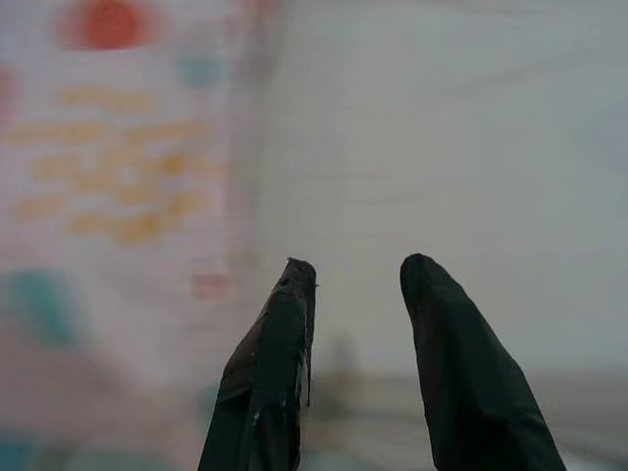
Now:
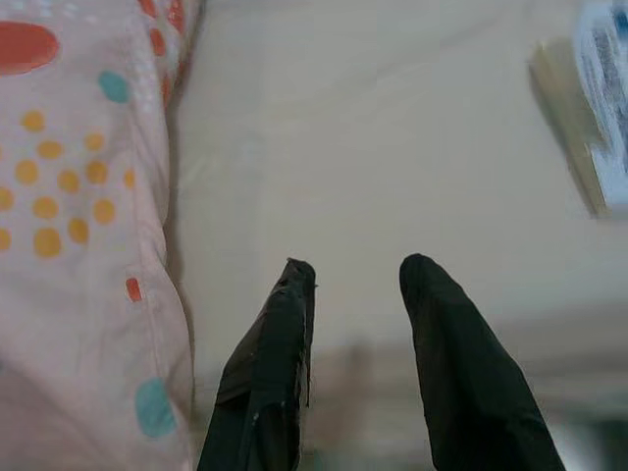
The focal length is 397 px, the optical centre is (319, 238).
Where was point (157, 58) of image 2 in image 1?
[247, 48]
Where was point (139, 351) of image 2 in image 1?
[213, 350]
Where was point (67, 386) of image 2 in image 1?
[146, 376]
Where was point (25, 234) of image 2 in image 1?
[119, 218]
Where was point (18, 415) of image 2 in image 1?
[84, 390]
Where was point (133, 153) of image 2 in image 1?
[221, 146]
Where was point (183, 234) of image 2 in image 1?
[252, 230]
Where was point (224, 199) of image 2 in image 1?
[296, 201]
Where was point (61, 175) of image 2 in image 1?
[156, 161]
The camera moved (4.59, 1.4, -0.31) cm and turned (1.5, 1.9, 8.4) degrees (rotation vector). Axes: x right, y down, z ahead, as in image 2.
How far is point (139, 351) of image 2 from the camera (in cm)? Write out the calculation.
Same point in image 1: (213, 350)
Lens distortion: small
Without the rotation = (213, 350) rotated by (-1.5, -1.9, -8.4) degrees = (217, 378)
Disparity in x = 217 − 139 = 78 px
Pixels from centre = 217 − 319 = -102 px
Depth = (focal length × move right − pixels from centre × move ahead) ÷ disparity = (397 × 4.59 − (-102) × (-0.31)) ÷ 78 = (1822.23 − 31.62) ÷ 78 = 1790.61 ÷ 78 = 23.0 cm
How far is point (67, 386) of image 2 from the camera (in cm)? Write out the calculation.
Same point in image 1: (146, 376)
Lens distortion: small
Without the rotation = (146, 376) rotated by (-1.5, -1.9, -8.4) degrees = (152, 415)
Disparity in x = 152 − 67 = 85 px
Pixels from centre = 152 − 319 = -167 px
Depth = (focal length × move right − pixels from centre × move ahead) ÷ disparity = (397 × 4.59 − (-167) × (-0.31)) ÷ 85 = (1822.23 − 51.77) ÷ 85 = 1770.46 ÷ 85 = 20.8 cm
